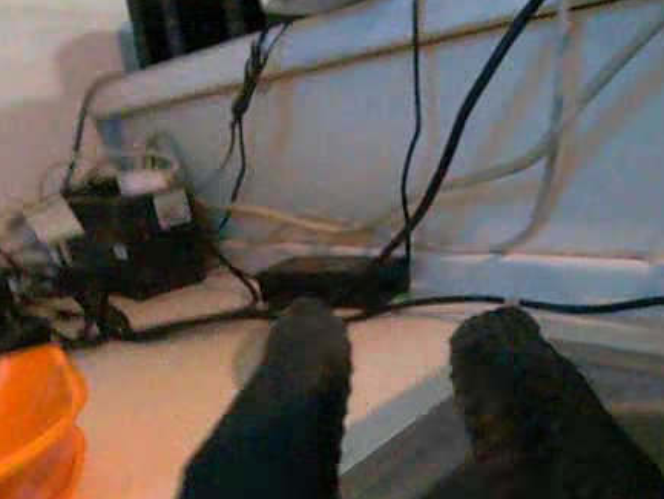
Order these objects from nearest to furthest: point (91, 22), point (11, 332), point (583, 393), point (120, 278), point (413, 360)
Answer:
point (583, 393) → point (413, 360) → point (11, 332) → point (120, 278) → point (91, 22)

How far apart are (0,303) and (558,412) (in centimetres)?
54.6

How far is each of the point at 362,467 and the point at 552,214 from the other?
9.18 inches

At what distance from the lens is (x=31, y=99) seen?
2.617ft

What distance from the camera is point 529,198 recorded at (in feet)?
1.408

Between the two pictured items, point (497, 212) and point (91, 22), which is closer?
point (497, 212)

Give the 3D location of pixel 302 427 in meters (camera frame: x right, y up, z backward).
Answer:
(-0.003, -0.021, -0.070)

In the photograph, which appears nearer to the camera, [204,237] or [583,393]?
[583,393]

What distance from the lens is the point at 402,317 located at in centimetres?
47.2

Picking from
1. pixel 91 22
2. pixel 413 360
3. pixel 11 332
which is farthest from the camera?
pixel 91 22

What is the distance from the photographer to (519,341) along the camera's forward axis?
0.090 m

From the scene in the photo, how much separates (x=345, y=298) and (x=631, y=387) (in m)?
0.245

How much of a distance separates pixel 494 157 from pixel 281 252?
0.267 metres

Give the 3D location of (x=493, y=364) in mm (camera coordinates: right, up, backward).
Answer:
(23, -16, -85)

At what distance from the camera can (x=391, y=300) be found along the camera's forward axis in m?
0.504

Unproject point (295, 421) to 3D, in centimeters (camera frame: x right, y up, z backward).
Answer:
(-0.4, -2.0, -7.0)

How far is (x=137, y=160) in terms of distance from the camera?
2.508 feet

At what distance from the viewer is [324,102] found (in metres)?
0.541

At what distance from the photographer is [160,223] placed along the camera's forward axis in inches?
26.11

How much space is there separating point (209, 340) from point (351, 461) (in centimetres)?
23.9

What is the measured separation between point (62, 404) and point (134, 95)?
0.574m

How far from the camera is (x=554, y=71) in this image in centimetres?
38.4

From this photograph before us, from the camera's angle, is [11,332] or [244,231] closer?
[11,332]
